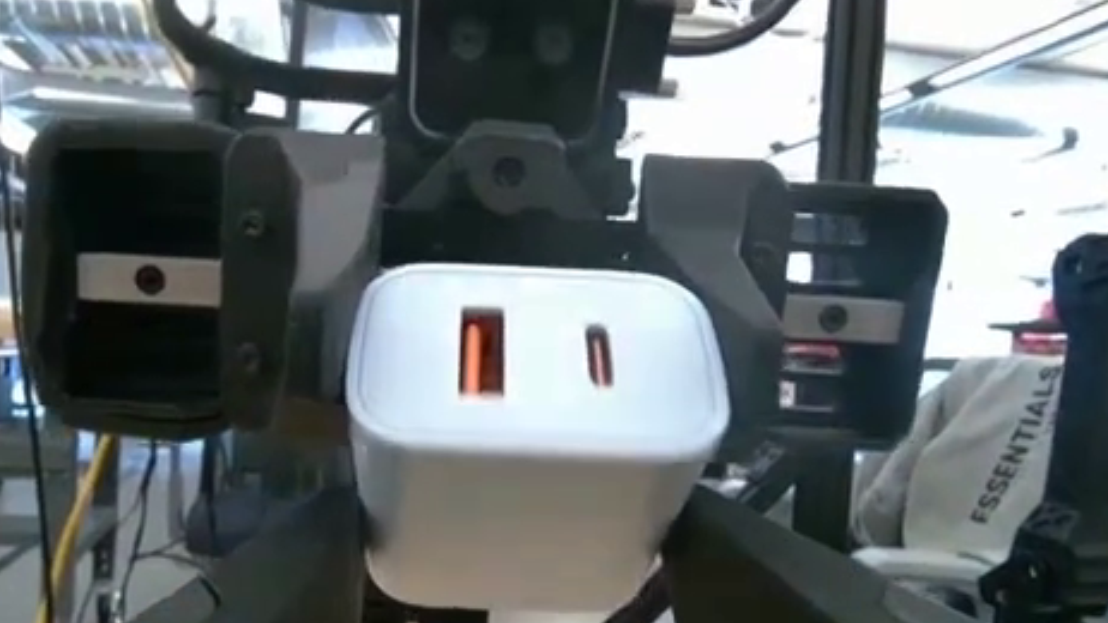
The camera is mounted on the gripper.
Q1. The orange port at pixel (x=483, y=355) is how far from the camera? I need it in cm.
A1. 9.0 centimetres

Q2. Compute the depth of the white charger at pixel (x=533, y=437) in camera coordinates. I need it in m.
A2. 0.082 metres

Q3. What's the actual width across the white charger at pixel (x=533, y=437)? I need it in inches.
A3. 1.5 inches

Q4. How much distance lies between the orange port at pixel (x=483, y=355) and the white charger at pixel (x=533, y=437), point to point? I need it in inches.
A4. 0.5 inches

